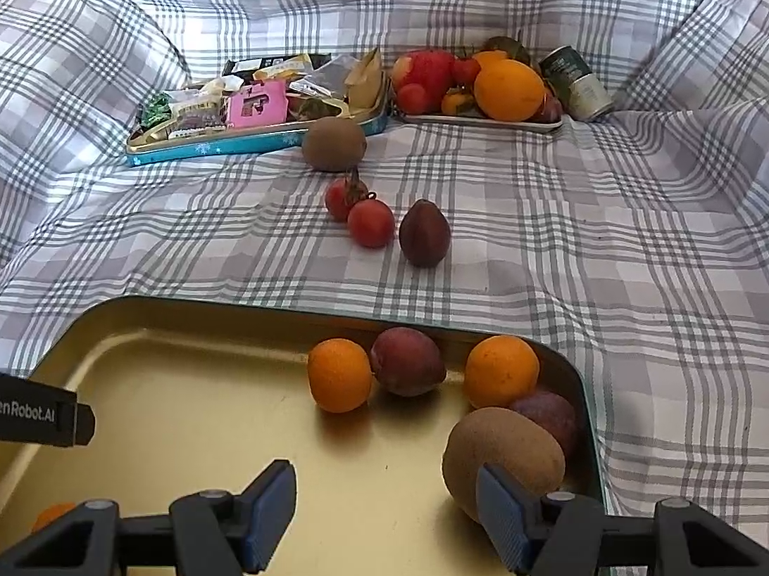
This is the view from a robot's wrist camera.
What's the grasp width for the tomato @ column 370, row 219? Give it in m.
0.034 m
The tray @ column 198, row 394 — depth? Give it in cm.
29.4 cm
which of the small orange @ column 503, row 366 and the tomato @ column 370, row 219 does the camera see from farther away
The tomato
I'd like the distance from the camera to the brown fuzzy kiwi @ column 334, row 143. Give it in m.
0.448 m
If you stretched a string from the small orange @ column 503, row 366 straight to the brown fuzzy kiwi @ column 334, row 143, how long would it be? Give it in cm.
28.5 cm
